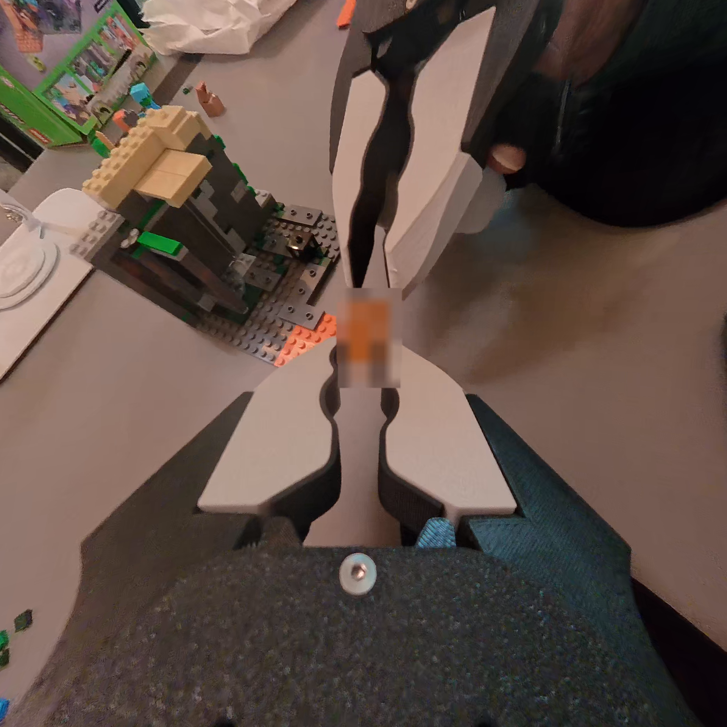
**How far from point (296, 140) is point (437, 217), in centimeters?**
Point (437, 217) and point (296, 140) are 26.6 cm apart.

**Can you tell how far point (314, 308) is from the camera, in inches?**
Measured from the camera, point (314, 308) is 8.4 in away.

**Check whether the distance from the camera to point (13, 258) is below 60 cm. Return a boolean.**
true

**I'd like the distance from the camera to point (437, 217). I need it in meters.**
From the lens, point (437, 217) is about 0.111 m away.

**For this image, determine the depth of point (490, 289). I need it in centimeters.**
Point (490, 289) has a depth from the camera of 19.4 cm.

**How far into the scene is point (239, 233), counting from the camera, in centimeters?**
Point (239, 233) appears at a camera distance of 24.2 cm.

